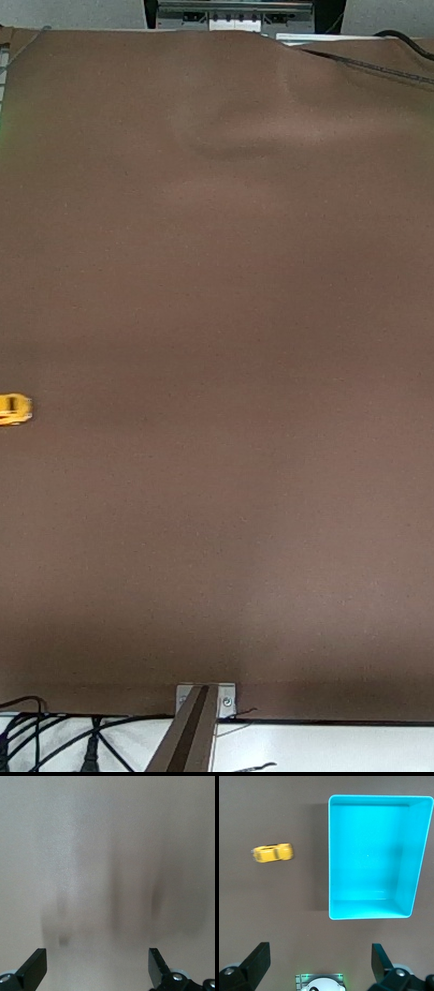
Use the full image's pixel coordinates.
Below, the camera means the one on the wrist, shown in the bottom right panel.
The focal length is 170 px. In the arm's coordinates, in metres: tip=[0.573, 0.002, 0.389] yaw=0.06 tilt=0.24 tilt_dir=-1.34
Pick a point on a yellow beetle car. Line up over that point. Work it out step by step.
Yellow beetle car: pixel (272, 853)
Where the gripper would land: (323, 859)
Gap right in the image ≈ -0.141 m
Gap up in the image ≈ 0.025 m
Image right, in the arm's axes = (cos(yaw), sin(yaw)) = (cos(0.06), sin(0.06)) = (0.998, 0.060)
Image up, in the arm's axes = (-sin(yaw), cos(yaw)) = (-0.060, 0.998)
Move = gap right × image right + gap up × image up = -0.141 × (0.998, 0.060) + 0.025 × (-0.060, 0.998) = (-0.142, 0.016) m
Goal = tip + move = (0.573, 0.002) + (-0.142, 0.016) = (0.431, 0.018) m
Distance to move = √((-0.142)² + 0.016²) = 0.143 m
Lined up before moving (within 0.02 m)? 0.143 ≥ 0.02, so no
